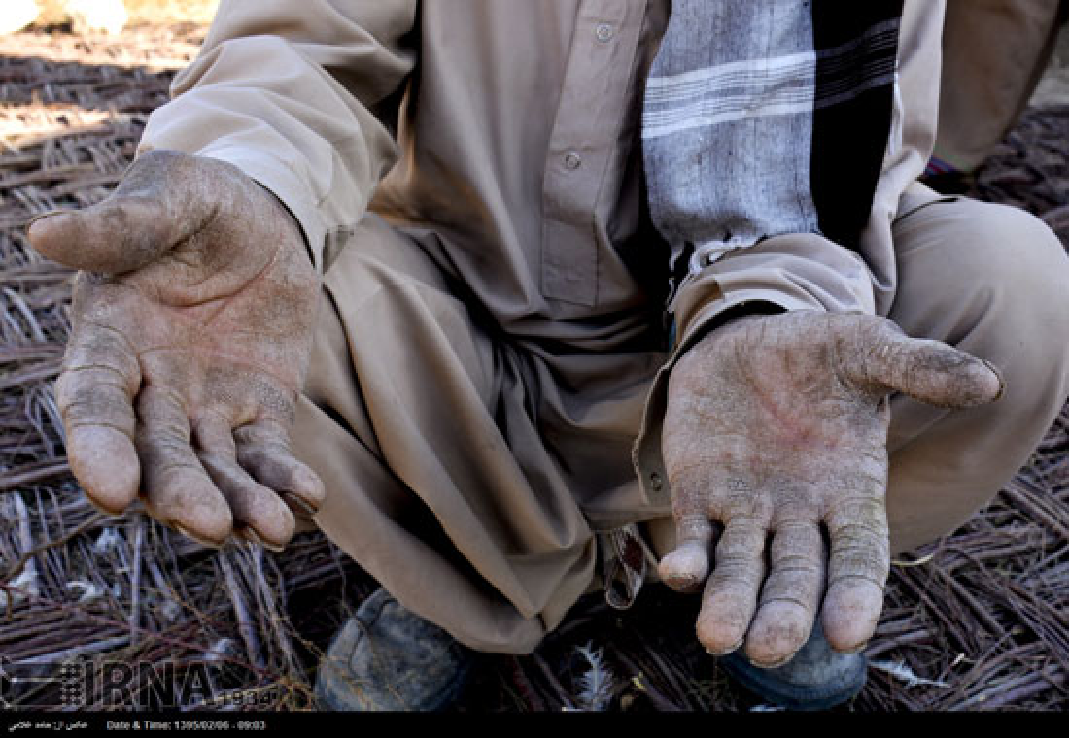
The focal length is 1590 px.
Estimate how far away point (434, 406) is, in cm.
96.3
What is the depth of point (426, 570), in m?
0.97
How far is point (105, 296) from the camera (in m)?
0.78
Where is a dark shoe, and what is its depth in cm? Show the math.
Location: (391, 663)
Opposite edges: (319, 665), (473, 661)
Apparent span = √((473 − 319)² + (665 − 661)²) = 154 px
Physical span ≈ 10.0 cm
Distance = focal length × physical span / apparent span = 1590 × 10.0 / 154 = 103.2 cm
